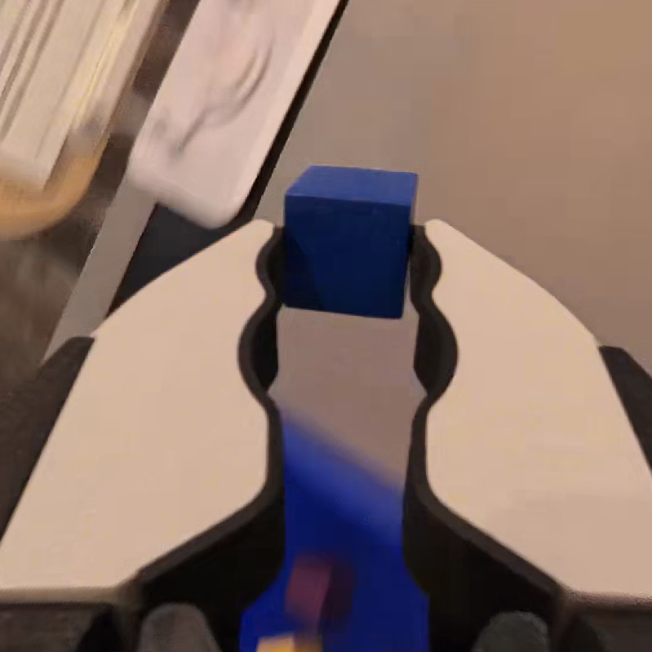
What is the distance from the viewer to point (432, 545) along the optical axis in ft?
0.242

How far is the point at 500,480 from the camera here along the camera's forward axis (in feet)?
0.246

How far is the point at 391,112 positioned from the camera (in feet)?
1.359

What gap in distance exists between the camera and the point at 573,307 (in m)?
0.321

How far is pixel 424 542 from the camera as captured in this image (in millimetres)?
75

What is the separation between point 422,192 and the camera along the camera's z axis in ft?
1.274

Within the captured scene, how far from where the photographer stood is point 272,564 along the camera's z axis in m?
0.079

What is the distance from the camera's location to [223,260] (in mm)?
113

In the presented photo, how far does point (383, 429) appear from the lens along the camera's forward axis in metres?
0.376
